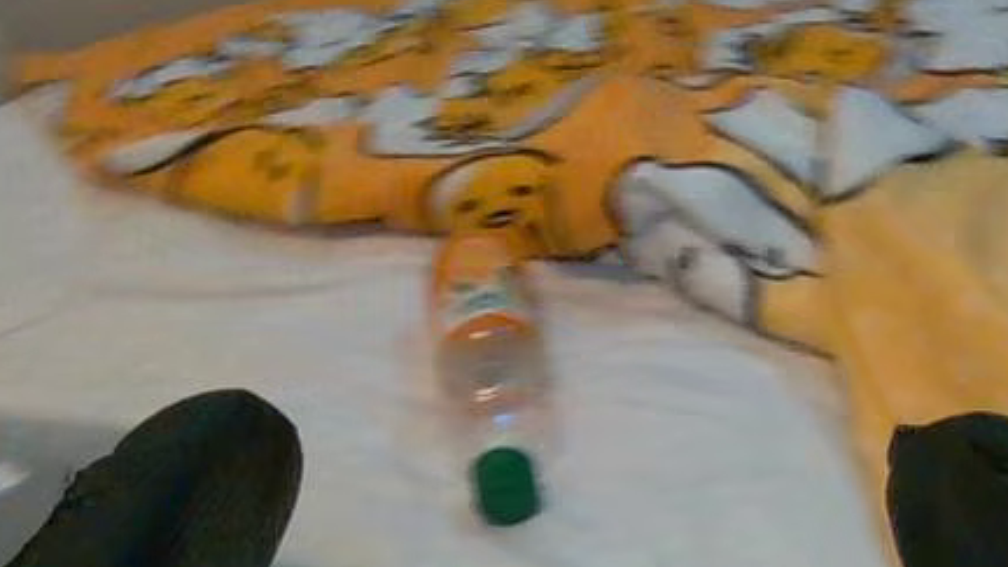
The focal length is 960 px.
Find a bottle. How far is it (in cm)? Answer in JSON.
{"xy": [488, 337], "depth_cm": 46.1}
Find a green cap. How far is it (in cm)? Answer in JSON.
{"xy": [502, 477], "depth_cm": 40.6}
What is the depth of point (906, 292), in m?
0.418
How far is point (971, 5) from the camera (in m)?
0.775
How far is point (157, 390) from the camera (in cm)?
54.3
